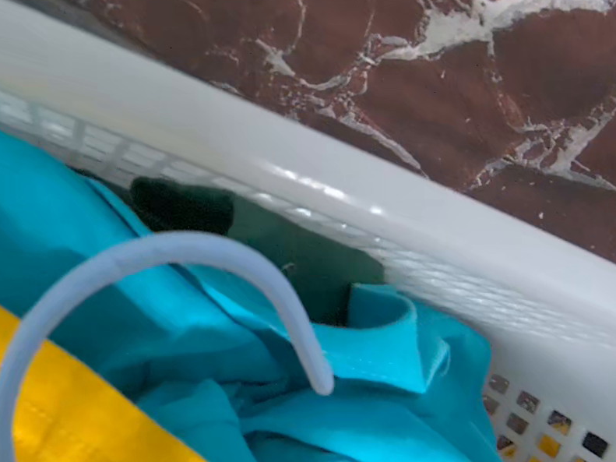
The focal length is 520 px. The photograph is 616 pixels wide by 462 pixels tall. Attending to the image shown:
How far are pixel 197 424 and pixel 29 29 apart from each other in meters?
0.093

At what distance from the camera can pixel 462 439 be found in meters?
0.166

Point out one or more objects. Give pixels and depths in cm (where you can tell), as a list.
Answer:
- turquoise t-shirt (15, 230): 12.5 cm
- light blue hanger (15, 360)

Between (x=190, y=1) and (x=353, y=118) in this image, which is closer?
(x=190, y=1)

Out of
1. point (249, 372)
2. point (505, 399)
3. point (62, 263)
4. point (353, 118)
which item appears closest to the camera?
point (62, 263)

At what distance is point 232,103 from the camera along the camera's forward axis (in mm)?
105

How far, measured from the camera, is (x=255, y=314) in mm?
145

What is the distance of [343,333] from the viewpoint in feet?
0.460

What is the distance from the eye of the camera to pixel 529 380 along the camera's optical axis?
24.8cm

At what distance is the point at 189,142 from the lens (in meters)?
0.105

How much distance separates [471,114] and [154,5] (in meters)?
0.143

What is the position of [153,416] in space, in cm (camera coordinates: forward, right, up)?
(12.6, -3.9, -4.4)

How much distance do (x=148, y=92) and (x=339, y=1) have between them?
14.0 cm

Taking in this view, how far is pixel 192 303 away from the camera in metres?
0.140

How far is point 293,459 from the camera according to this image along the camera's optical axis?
0.146 m

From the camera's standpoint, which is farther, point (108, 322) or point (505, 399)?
point (505, 399)

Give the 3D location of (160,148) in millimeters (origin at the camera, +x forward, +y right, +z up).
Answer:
(107, -32, 16)
